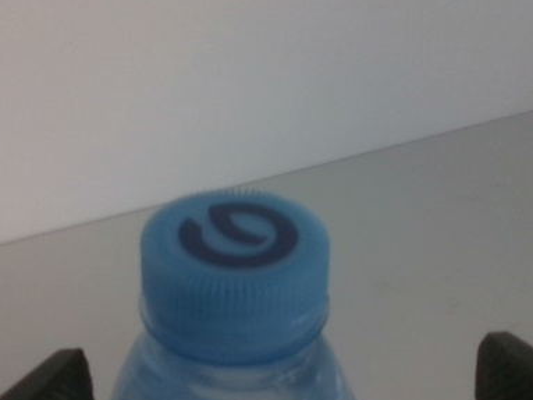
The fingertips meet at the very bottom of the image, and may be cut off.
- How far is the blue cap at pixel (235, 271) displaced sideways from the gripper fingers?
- 2.2 centimetres to the left, more or less.
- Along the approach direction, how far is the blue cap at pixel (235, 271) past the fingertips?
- Around 23.3 centimetres to go.
